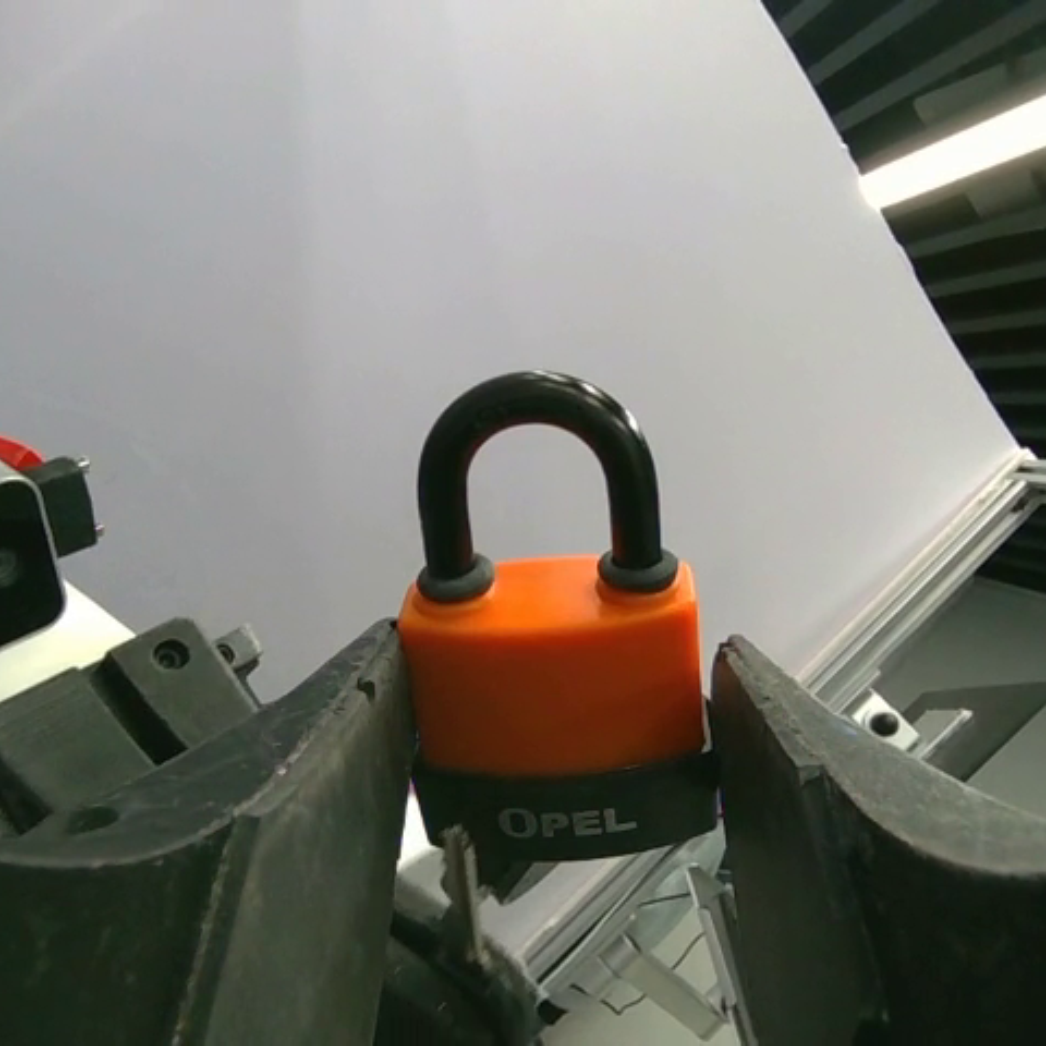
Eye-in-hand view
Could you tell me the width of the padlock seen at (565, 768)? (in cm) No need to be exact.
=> 4 centimeters wide.
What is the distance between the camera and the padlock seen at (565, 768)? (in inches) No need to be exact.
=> Close to 5 inches.
